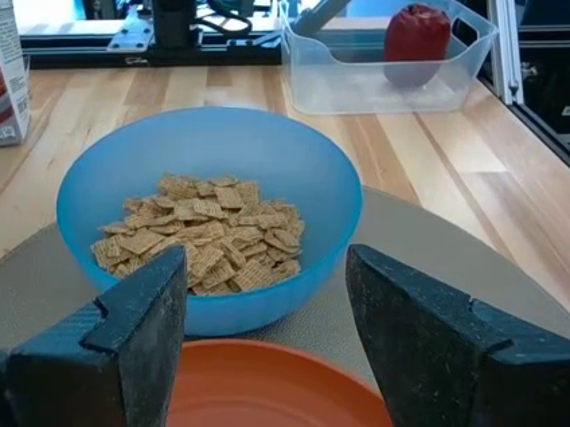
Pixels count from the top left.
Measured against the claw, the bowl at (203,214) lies left.
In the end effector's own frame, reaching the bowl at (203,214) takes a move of 1.0 inches to the left, 2.1 inches down and 6.3 inches forward.
